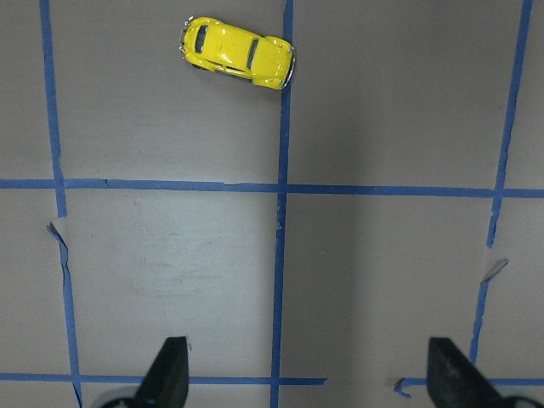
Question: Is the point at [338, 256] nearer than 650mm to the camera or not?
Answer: yep

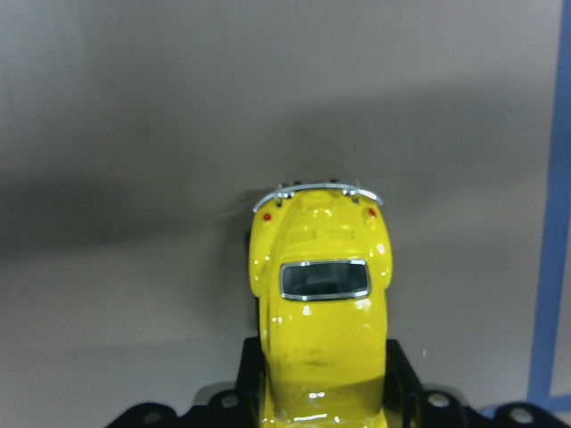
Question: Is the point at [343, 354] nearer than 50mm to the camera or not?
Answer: nope

